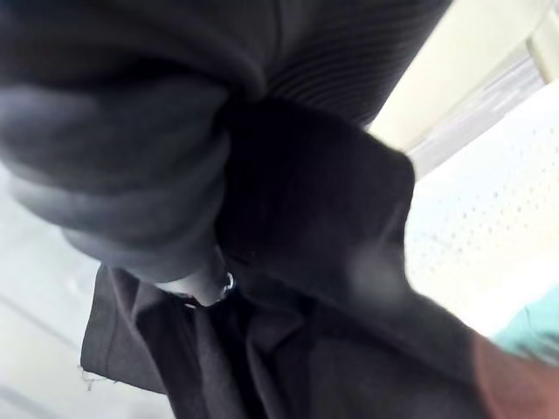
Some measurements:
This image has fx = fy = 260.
[request] Which sits in front relative to the camera, point [370, 228] or point [404, 394]? Use a full sentence.
[reply] When point [370, 228] and point [404, 394] are compared by distance to the camera, the closer is point [370, 228].
[request] Which sits in front relative to the camera, point [542, 175] or point [193, 232]? Use a full sentence.
[reply] When point [542, 175] and point [193, 232] are compared by distance to the camera, the closer is point [193, 232].
[request] Which sits in front relative to the camera, point [140, 234] or point [376, 373]? Use a full sentence.
[reply] When point [140, 234] and point [376, 373] are compared by distance to the camera, the closer is point [140, 234].
[request] How far is point [376, 373] located from point [293, 381]? (Unit: cm) Use a full sentence.
[reply] The segment joining point [376, 373] and point [293, 381] has a length of 3.1cm.
